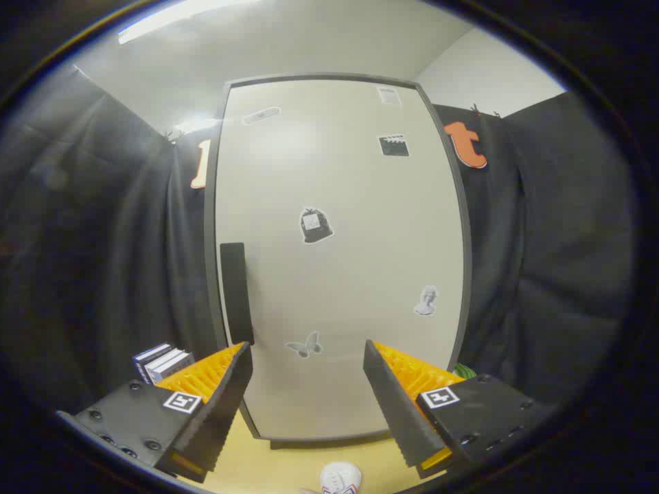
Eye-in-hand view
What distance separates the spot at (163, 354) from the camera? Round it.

About 0.44 meters.

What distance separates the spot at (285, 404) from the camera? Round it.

About 0.27 meters.

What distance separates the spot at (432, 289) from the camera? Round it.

About 0.27 meters.

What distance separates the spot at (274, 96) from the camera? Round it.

About 0.29 meters.

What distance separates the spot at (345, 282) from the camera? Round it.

About 0.27 meters.

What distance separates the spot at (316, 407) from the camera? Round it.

About 0.27 meters.

